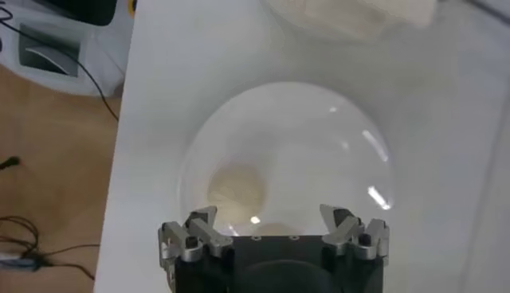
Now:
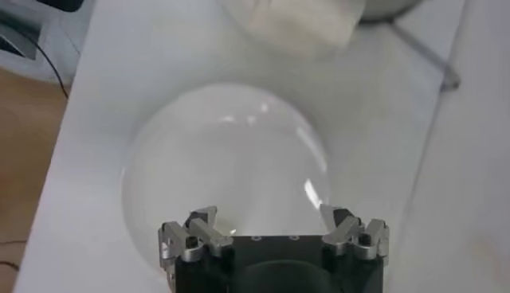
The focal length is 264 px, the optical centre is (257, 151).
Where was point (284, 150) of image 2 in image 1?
[343, 153]
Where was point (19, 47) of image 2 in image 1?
[62, 66]
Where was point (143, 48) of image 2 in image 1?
[187, 57]
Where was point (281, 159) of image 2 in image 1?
[341, 163]
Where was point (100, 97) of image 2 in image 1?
[149, 113]
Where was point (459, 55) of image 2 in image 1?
out of view
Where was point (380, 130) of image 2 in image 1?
[449, 120]
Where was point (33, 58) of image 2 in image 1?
[76, 75]
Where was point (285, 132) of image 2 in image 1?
[344, 133]
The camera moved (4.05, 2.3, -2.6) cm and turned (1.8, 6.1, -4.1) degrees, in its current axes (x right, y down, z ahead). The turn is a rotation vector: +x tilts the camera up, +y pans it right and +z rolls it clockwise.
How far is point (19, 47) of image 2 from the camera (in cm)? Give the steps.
In image 1: (62, 66)
Lens distortion: small
With the camera's turn undone = (62, 66) rotated by (-1.8, -6.1, 4.1) degrees = (24, 52)
Parallax in x = 24 - 19 = 5 px, too small to triangulate
Depth by eye: about 77.7 cm
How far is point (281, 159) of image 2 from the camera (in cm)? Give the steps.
In image 1: (341, 163)
Lens distortion: small
With the camera's turn undone = (341, 163) rotated by (-1.8, -6.1, 4.1) degrees = (310, 176)
Parallax in x = 310 - 281 = 29 px
Pixels from centre = 310 - 257 = 53 px
Depth = (focal length * move right - pixels from centre * move ahead) / parallax = (264 * 4.05 - 53 * (-2.6)) / 29 = (1069.2 - (-137.8)) / 29 = 1207 / 29 = 41.6 cm
